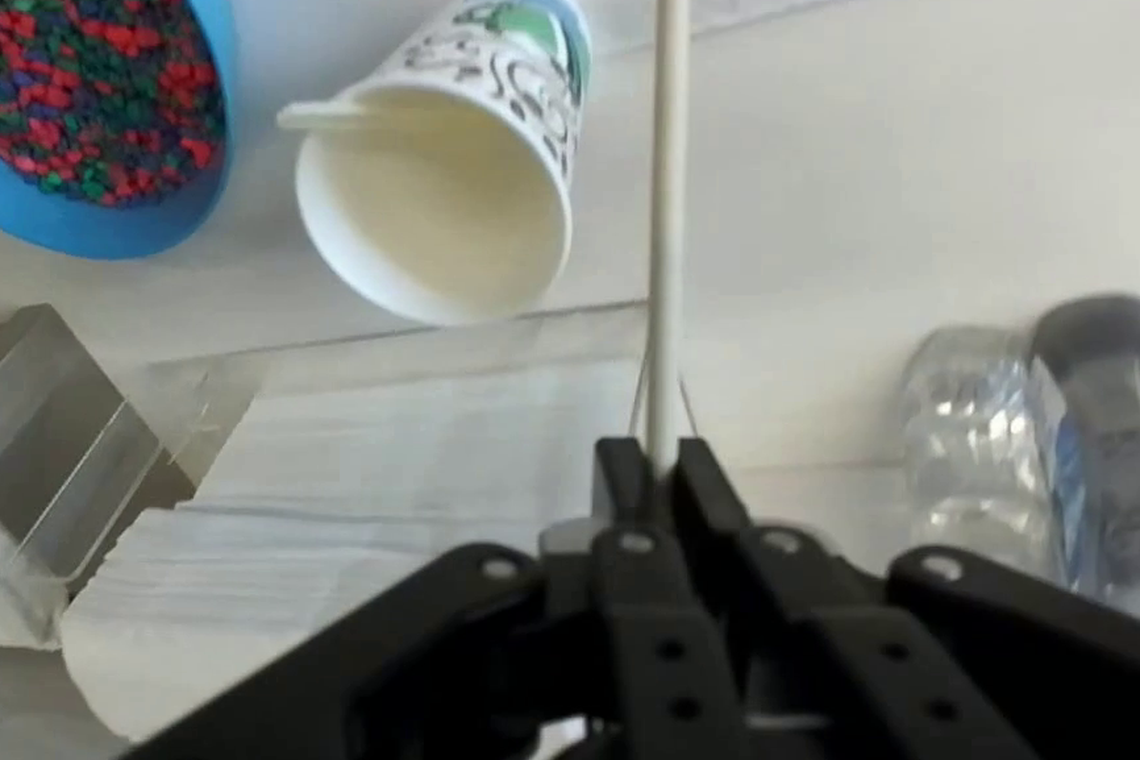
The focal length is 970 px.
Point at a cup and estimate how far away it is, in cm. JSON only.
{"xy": [433, 183], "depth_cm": 33.1}
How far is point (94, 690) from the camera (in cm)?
43.2
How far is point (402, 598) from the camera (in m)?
0.114
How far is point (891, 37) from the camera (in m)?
0.335
